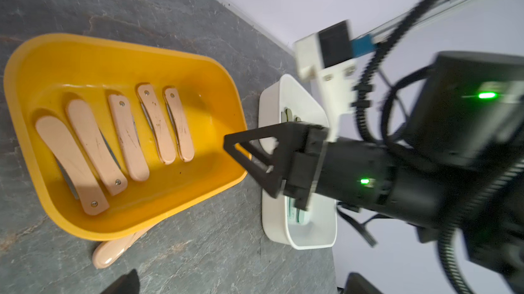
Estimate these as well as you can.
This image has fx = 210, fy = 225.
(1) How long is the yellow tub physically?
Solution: About 24.4 cm
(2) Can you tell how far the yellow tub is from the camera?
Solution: About 19.3 cm
